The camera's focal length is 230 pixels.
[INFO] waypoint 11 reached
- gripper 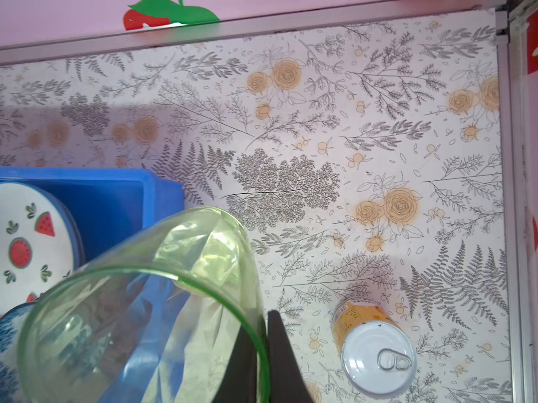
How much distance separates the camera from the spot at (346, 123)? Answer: 30.2 cm
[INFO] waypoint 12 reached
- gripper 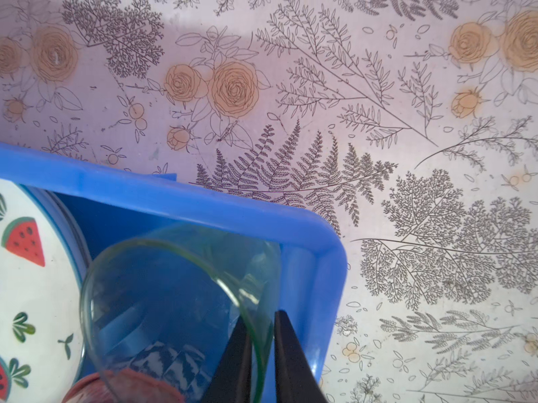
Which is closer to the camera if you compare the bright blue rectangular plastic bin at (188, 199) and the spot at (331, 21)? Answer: The bright blue rectangular plastic bin at (188, 199)
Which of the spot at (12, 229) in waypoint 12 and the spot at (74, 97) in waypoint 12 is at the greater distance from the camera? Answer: The spot at (74, 97) in waypoint 12
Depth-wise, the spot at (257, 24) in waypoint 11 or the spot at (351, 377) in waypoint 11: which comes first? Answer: The spot at (351, 377) in waypoint 11
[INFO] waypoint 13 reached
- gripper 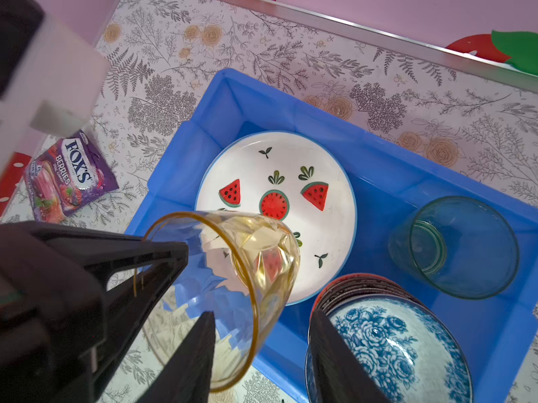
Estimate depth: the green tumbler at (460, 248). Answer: 27.2 cm
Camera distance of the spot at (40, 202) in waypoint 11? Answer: 29.8 cm
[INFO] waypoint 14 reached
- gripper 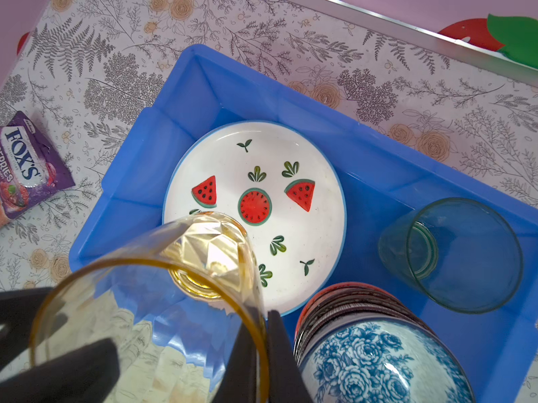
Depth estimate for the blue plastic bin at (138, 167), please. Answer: 22.8 cm
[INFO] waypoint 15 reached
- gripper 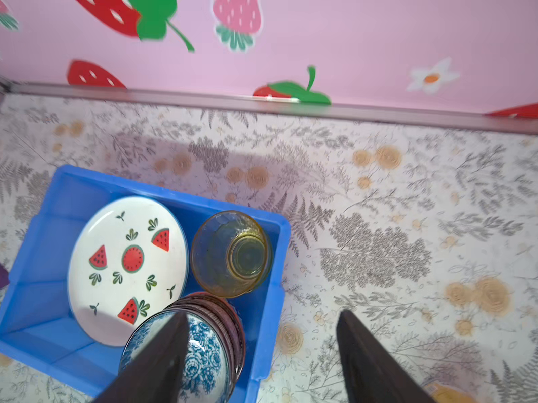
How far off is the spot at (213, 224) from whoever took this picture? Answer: 27.8 cm
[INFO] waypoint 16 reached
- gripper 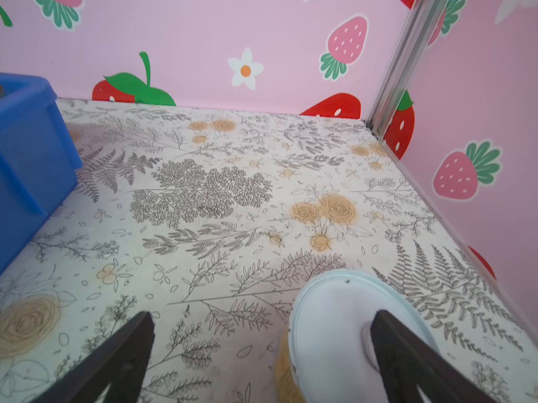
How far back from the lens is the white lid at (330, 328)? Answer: 11.7 cm
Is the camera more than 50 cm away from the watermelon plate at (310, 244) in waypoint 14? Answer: No
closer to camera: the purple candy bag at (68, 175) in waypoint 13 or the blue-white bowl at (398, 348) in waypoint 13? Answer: The blue-white bowl
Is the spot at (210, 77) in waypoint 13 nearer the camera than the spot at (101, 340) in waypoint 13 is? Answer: No
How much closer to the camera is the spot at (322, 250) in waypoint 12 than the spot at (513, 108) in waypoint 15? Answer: 27.3 cm
